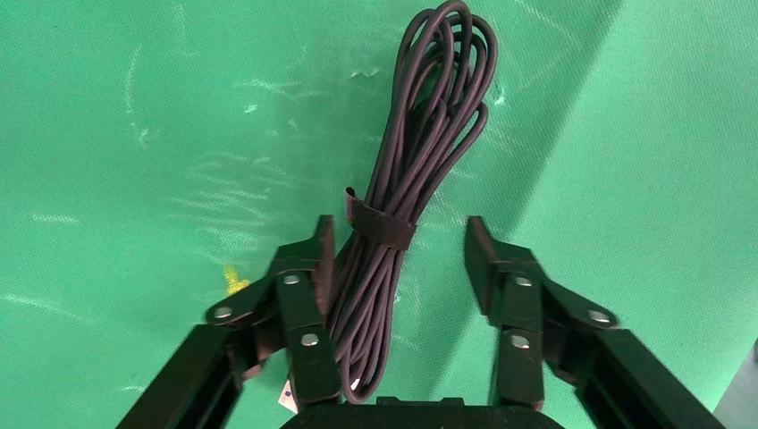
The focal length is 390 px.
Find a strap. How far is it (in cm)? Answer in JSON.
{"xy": [380, 224], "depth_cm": 15.1}
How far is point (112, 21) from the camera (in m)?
0.158
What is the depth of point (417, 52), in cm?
14.3
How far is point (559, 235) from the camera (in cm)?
18.1
